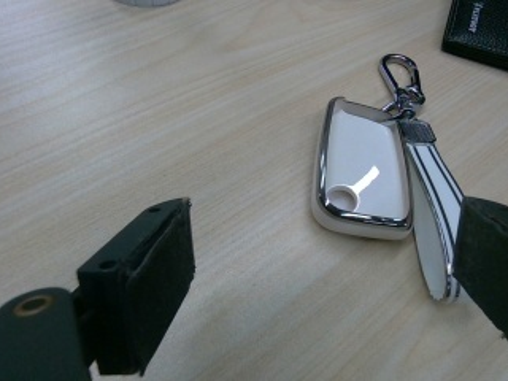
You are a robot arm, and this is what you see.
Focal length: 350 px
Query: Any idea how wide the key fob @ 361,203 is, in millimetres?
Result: ~39 millimetres
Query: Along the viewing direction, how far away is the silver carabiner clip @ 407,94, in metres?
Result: ~0.185 metres
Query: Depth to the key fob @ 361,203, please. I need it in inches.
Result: ~5.5 inches
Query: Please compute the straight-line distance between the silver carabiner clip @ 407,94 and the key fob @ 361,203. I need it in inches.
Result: ~3.2 inches
